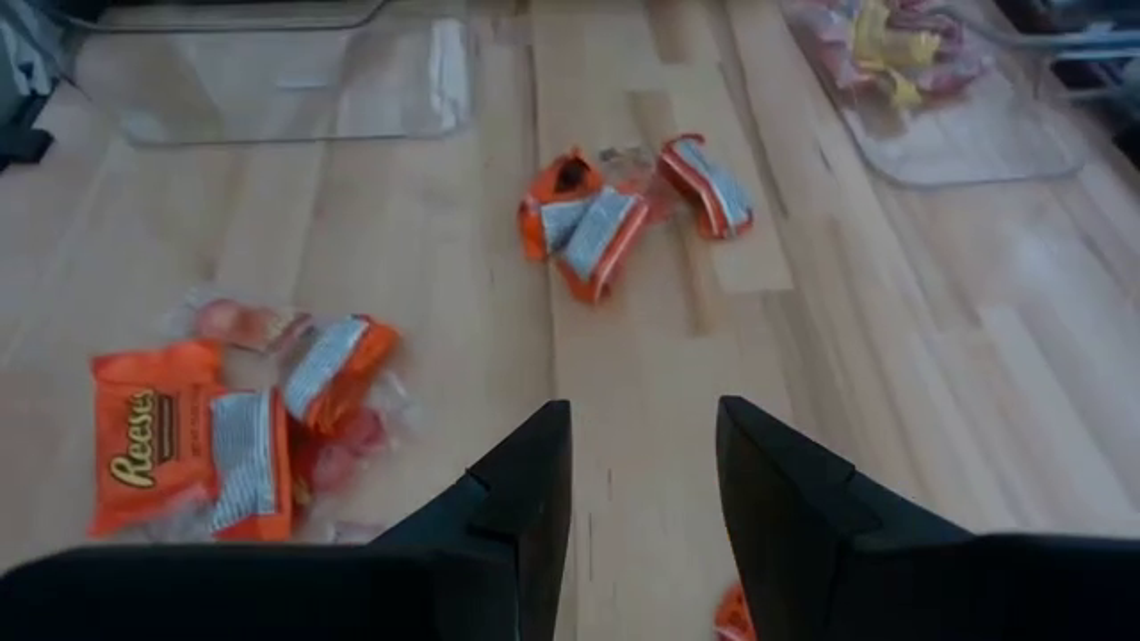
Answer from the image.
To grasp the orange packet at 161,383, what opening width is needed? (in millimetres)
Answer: about 46 millimeters
